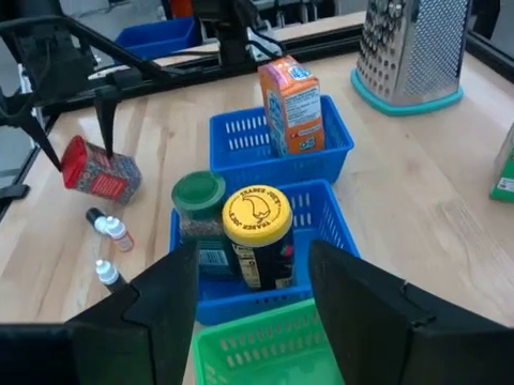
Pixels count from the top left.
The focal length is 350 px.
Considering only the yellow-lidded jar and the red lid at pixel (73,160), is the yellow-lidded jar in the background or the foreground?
The foreground.

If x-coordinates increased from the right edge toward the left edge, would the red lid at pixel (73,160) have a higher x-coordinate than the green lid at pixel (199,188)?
Yes.

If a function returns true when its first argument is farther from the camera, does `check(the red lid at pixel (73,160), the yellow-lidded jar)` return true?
Yes.

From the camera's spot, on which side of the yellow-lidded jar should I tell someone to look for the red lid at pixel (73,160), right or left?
Left.

